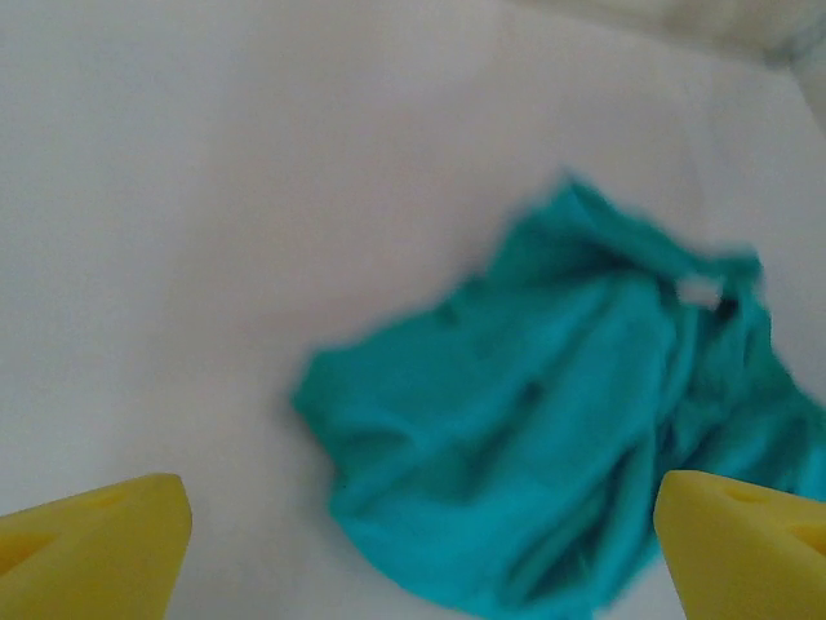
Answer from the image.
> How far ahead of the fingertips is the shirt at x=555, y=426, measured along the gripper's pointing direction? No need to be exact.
Around 116 millimetres forward.
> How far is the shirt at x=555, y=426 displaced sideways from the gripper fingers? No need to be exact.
Looks like 62 millimetres to the right.
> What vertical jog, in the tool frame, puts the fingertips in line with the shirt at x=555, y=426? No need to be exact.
Move 76 millimetres down.
